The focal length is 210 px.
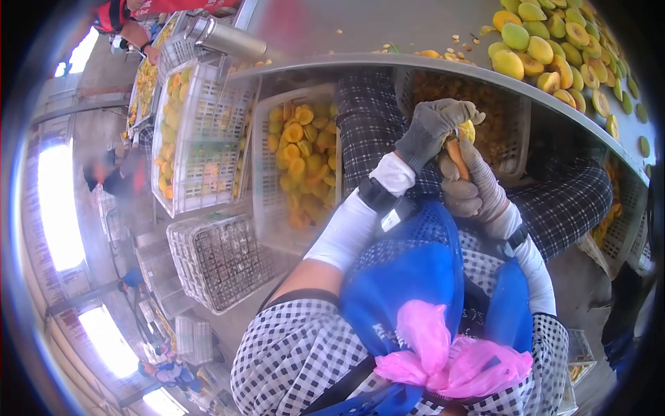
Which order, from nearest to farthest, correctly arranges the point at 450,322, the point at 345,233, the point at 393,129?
the point at 450,322 < the point at 345,233 < the point at 393,129

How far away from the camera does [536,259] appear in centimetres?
22.4

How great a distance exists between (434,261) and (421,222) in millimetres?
53

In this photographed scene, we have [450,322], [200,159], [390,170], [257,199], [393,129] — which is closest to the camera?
[450,322]

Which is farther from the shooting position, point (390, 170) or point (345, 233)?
point (345, 233)

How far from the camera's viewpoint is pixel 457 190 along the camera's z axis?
10.06 inches

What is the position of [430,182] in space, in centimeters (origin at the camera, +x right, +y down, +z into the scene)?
(16.9, -5.7, 37.6)

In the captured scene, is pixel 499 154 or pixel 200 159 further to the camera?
pixel 200 159

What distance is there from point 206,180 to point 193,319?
1.883 m

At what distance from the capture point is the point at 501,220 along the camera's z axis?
0.257 metres

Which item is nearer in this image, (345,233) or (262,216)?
(345,233)

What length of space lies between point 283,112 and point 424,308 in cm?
73.8

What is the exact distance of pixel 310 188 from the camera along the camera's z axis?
0.770 meters

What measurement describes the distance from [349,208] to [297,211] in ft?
1.879

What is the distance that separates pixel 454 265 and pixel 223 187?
79.5 centimetres

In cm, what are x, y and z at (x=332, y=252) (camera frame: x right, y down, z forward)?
(-1.4, 5.9, 31.8)

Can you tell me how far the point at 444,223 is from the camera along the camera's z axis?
245 millimetres

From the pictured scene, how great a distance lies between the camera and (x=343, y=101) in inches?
14.94

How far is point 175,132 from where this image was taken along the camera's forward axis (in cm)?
55.0

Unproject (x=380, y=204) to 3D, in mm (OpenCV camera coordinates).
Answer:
(57, -13, 306)

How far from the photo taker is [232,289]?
731 mm

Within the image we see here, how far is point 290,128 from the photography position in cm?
63.2

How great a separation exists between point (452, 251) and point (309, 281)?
0.589 feet
